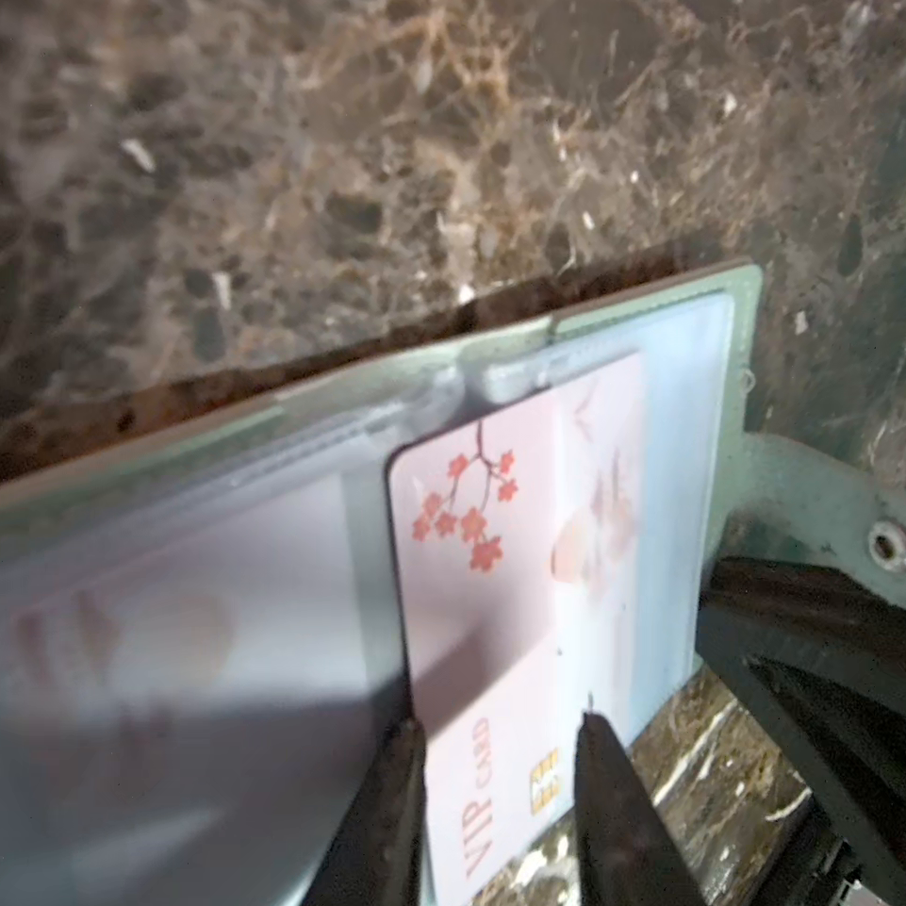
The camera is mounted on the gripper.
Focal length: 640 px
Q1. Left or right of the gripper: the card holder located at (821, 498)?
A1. right

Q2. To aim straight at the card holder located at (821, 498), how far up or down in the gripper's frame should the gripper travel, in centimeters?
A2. 0.6 up

